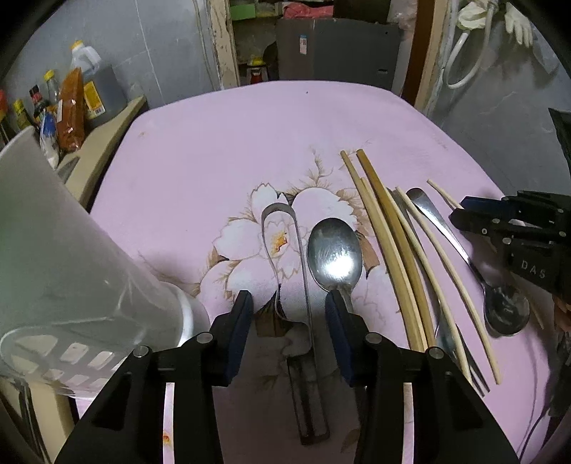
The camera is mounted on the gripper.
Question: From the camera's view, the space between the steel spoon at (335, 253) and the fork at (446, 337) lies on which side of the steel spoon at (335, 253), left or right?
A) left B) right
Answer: B)

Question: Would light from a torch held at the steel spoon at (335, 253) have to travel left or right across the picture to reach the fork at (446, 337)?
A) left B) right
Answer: B)

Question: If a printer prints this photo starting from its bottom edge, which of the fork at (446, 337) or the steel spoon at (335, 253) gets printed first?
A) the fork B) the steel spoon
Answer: A)

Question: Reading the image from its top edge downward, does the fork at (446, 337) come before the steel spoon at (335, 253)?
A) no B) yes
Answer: A)

